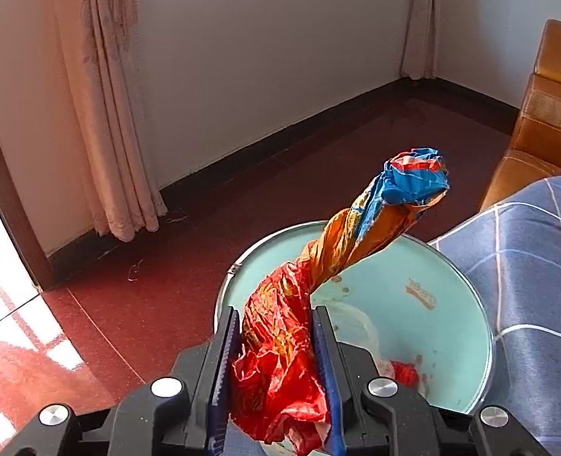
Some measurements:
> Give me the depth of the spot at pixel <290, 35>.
The depth is 1.38m.
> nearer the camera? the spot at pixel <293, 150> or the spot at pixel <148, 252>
The nearer one is the spot at pixel <148, 252>.
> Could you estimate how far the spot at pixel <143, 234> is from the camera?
That's 1.22m.
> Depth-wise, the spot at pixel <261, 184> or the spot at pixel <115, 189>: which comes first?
The spot at pixel <115, 189> sits closer.
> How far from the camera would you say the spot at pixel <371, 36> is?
It's 1.84m away.
